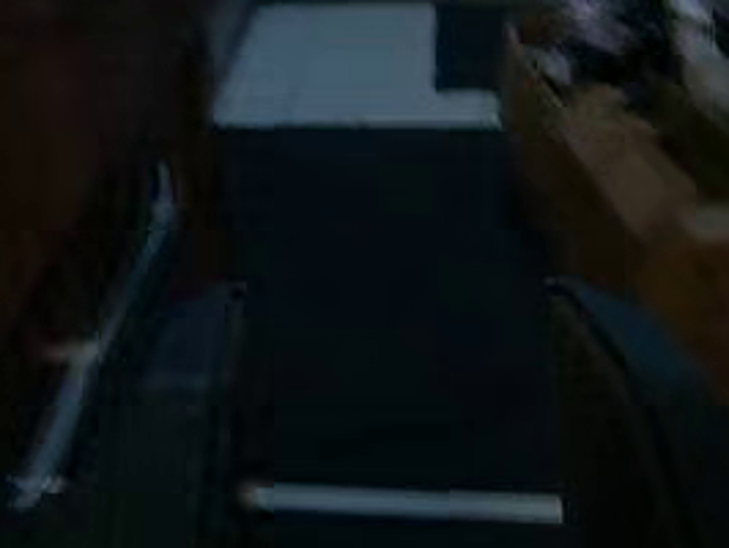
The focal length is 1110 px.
i need the depth for the spot at pixel (571, 308)
10.3 centimeters
i need the depth for the spot at pixel (637, 4)
155.8 centimeters
i need the depth for the spot at pixel (711, 89)
147.4 centimeters
